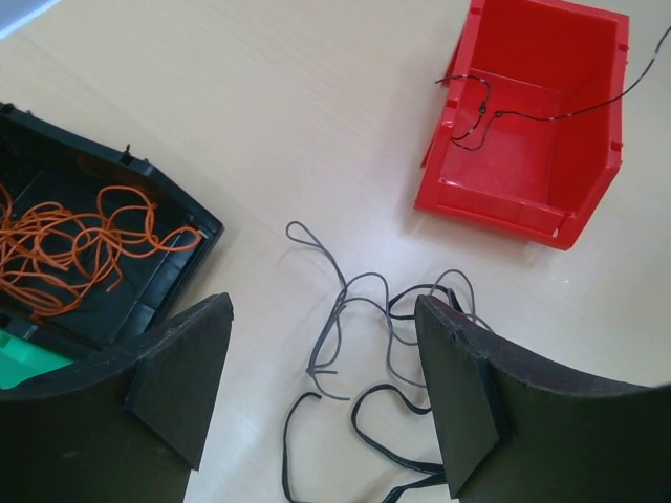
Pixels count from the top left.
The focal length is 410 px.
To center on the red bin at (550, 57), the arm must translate right.
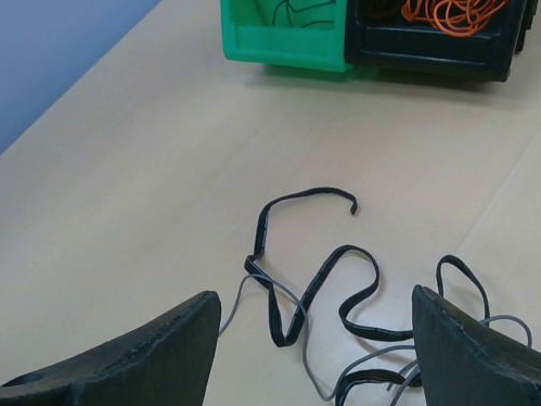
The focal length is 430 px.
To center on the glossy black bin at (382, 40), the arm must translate right.
